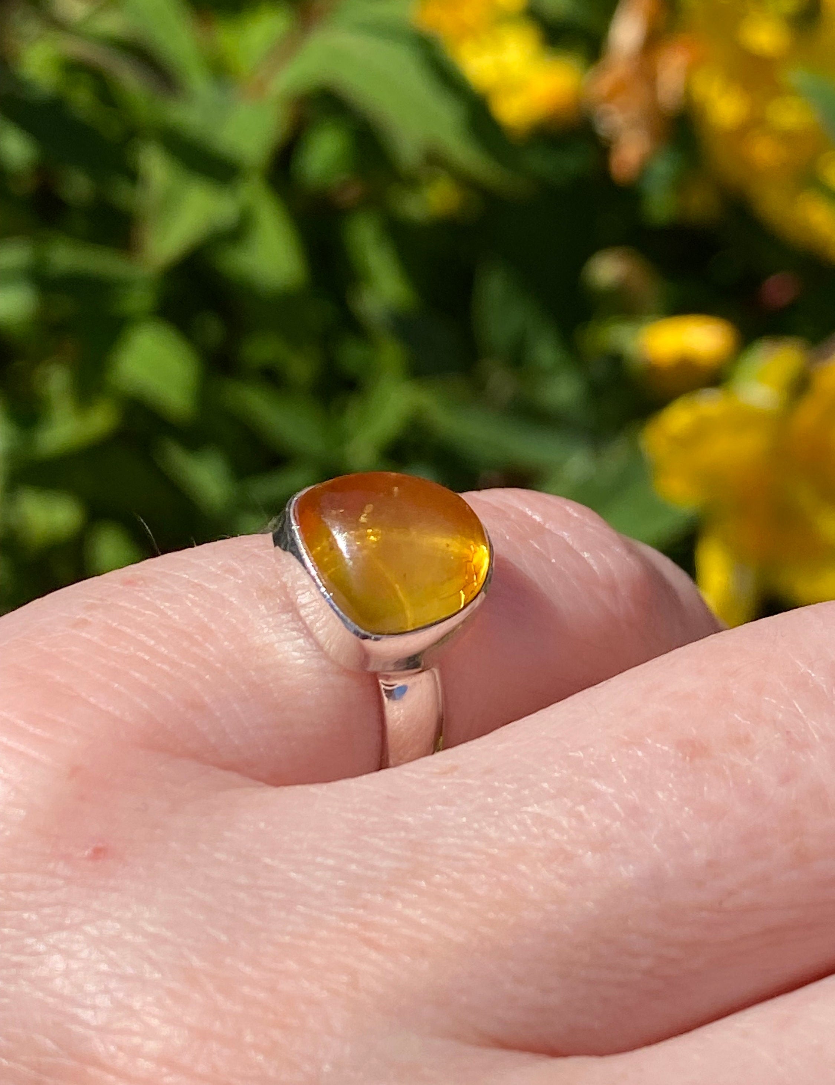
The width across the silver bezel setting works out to 1.5 centimeters.
